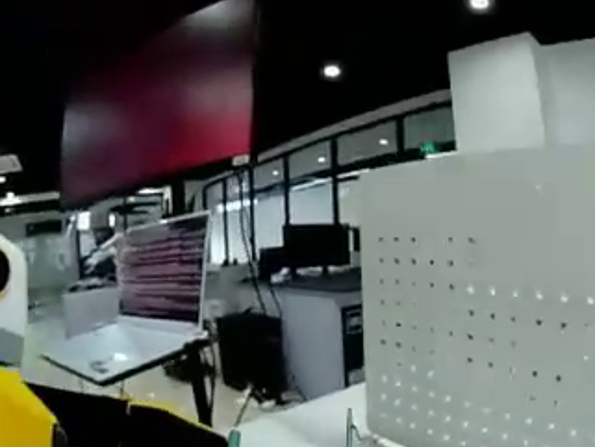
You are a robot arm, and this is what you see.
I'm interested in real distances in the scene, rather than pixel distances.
What is the Euclidean distance between pixel (x=182, y=297) and pixel (x=475, y=136)? Tell me briefly. The distance from pixel (x=182, y=297) to pixel (x=475, y=136) is 2516mm.
What depth would a depth sensor at the camera report for pixel (x=275, y=425)? Answer in a sentence. From where the picture was taken, pixel (x=275, y=425) is about 562mm away.
How do pixel (x=80, y=186) and pixel (x=475, y=136) compare, which is closer to the camera? Answer in a sentence. The nearer to the camera, of pixel (x=80, y=186) and pixel (x=475, y=136), is pixel (x=80, y=186).
pixel (x=438, y=160) further from lens than pixel (x=349, y=295)
Reply YES or NO. NO.
Tell me the distance from the viewpoint to pixel (x=569, y=136). Tell me briefly. Measured from the camera, pixel (x=569, y=136) is 2248mm away.
Distance of pixel (x=182, y=297) from the lens? Tell me briefly. From the lens, pixel (x=182, y=297) is about 774mm away.
Tell me how far it is between pixel (x=80, y=186) and pixel (x=569, y=136). Tell me briefly. As the crow flies, pixel (x=80, y=186) to pixel (x=569, y=136) is 2829mm.
